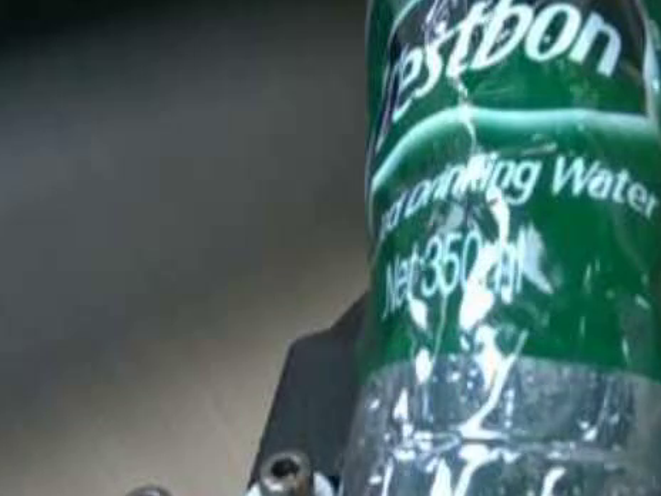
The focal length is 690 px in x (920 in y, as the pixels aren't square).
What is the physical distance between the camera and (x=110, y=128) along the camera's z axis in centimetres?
47.5

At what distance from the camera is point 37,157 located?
461 millimetres

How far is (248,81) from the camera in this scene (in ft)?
1.668

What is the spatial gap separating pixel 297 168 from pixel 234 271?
75mm

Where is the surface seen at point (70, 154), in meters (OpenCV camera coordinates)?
(-0.160, -0.042, 0.468)

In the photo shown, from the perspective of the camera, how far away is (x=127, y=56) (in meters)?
0.471

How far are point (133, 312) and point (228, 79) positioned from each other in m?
0.139

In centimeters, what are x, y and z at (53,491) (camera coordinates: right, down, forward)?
(-19.7, 13.2, 51.9)

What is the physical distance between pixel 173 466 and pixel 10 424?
10.9 centimetres

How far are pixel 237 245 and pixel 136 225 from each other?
0.242 ft

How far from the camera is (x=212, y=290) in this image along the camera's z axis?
0.536 m

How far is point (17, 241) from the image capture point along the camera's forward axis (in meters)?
0.464

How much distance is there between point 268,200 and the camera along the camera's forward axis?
53.8 cm

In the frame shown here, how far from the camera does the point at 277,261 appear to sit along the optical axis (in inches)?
21.92

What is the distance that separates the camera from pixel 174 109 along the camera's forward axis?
490mm

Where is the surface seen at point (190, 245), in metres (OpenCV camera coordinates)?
(-0.098, 0.000, 0.517)

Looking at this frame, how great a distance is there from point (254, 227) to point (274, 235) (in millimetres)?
17
